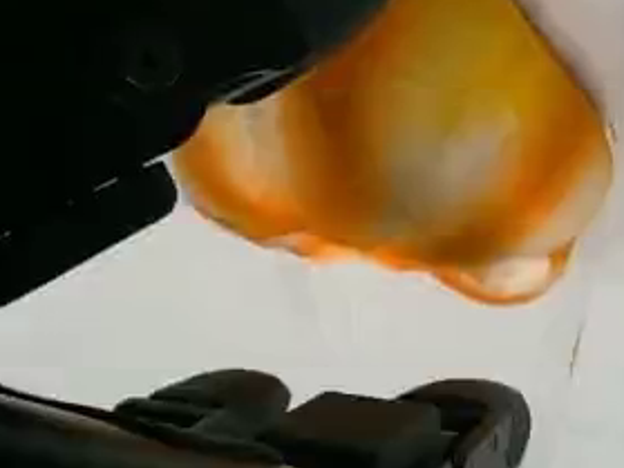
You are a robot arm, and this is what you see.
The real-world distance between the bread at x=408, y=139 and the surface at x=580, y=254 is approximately 7.9 cm.
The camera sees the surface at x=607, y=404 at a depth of 27.8 cm.
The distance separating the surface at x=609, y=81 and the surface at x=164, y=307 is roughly 18.3 cm.
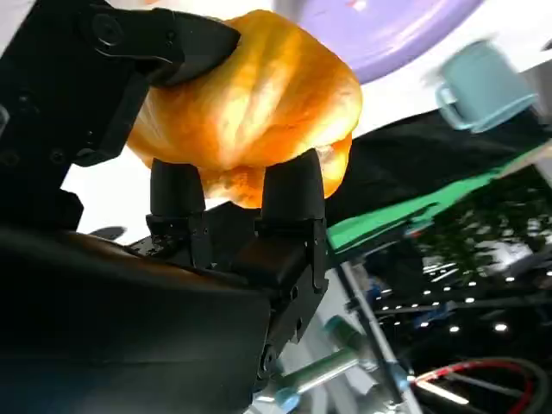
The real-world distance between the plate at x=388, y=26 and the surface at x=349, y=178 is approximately 56.0 cm.
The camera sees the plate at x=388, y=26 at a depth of 30.3 cm.
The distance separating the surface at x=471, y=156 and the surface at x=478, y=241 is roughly 332.6 cm.
